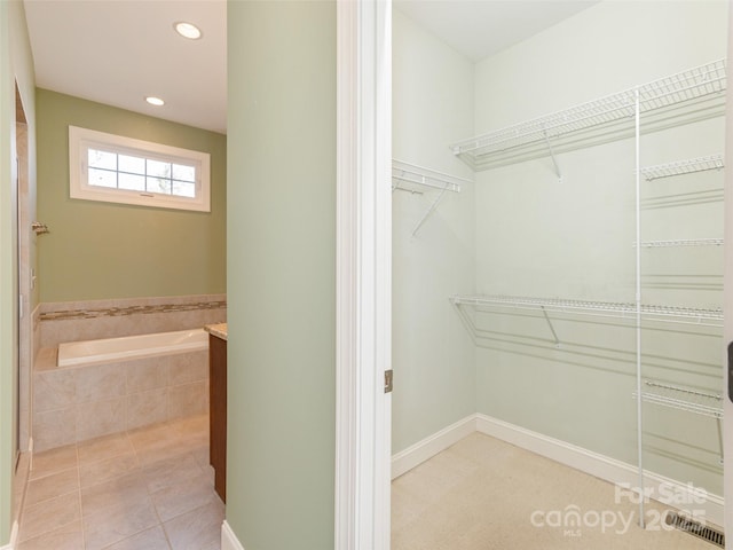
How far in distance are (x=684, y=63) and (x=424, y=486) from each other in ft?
8.13

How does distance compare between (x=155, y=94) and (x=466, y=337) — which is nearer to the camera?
(x=466, y=337)

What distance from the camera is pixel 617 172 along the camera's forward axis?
192 centimetres

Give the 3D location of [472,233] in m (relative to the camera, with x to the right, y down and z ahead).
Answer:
(0.76, -0.30, 2.54)

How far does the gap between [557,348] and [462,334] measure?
0.58m

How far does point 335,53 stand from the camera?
0.96m

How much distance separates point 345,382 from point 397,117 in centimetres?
162

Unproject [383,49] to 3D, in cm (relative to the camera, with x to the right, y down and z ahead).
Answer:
(4, -57, 90)

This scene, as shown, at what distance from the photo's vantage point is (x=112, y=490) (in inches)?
77.0

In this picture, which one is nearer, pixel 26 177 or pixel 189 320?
pixel 26 177

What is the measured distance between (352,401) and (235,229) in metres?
0.91

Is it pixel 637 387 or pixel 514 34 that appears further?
pixel 514 34

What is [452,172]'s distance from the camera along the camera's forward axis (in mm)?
2371

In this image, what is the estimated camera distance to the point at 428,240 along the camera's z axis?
2215 mm

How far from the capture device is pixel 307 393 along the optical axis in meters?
1.05

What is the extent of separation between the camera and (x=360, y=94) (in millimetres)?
868

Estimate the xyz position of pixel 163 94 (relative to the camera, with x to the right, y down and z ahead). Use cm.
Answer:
(-175, -156, 307)

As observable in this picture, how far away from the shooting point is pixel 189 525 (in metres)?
1.70

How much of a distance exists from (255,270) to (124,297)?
9.55ft

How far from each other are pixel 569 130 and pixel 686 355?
1.33 metres

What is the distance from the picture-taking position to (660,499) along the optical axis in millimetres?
1781

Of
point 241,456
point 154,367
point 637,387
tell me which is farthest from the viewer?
point 154,367

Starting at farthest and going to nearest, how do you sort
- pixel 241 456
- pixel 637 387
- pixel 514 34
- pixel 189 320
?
1. pixel 189 320
2. pixel 514 34
3. pixel 637 387
4. pixel 241 456
